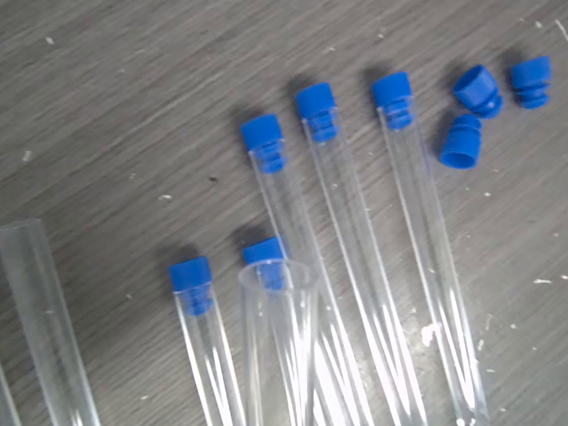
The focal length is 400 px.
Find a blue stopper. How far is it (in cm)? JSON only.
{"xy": [475, 88], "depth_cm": 17.6}
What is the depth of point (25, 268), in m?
0.154
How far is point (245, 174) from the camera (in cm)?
17.0
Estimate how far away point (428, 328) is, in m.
0.187
